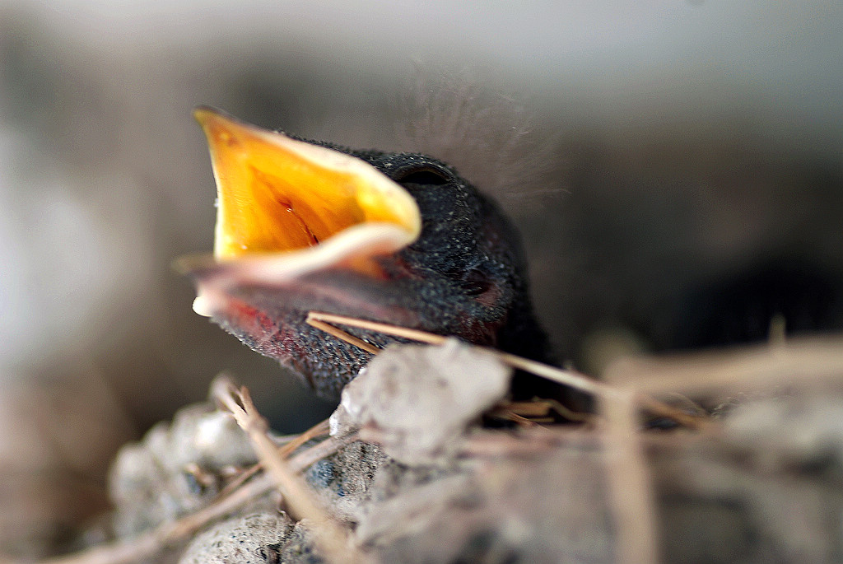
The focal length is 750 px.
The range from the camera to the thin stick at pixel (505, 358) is 4.9 centimeters.
